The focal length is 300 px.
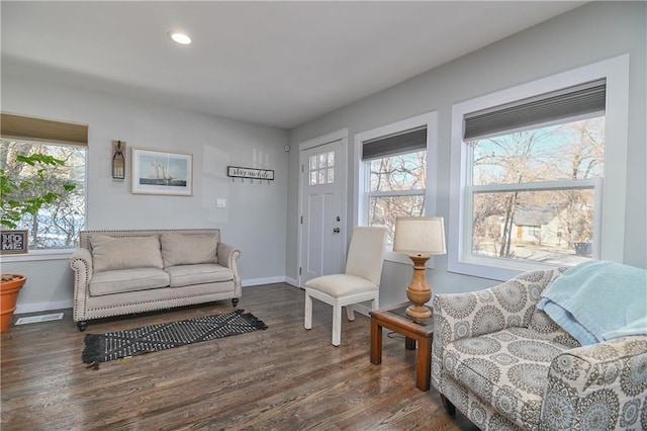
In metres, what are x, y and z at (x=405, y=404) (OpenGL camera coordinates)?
(0.48, -1.10, -1.78)

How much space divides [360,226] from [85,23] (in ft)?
9.44

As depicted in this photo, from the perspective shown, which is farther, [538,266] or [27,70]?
[27,70]

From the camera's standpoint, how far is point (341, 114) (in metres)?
3.84

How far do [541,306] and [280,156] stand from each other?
3.91 meters

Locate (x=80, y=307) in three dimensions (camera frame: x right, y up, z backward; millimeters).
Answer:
(-2177, -819, -2719)

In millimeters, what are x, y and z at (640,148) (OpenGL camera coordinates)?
(1752, 372, -1679)

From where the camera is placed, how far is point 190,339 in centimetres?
261

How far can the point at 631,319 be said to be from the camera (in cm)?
137

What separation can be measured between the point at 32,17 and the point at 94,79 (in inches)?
41.3

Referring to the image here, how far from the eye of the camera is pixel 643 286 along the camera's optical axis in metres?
1.41

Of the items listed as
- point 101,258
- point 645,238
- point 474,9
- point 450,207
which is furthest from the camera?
point 101,258

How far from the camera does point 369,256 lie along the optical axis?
2971mm

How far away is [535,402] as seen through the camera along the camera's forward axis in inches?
45.8

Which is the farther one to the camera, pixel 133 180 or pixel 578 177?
pixel 133 180

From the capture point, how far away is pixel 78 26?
87.0 inches

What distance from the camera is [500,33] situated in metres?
2.21

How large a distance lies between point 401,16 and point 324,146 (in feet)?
7.08

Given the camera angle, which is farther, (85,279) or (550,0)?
(85,279)

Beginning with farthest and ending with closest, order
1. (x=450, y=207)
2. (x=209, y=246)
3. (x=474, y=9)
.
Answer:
(x=209, y=246), (x=450, y=207), (x=474, y=9)

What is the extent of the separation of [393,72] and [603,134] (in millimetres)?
1664

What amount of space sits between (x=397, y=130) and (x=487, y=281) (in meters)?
1.64

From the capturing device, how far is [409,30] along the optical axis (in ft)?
7.22
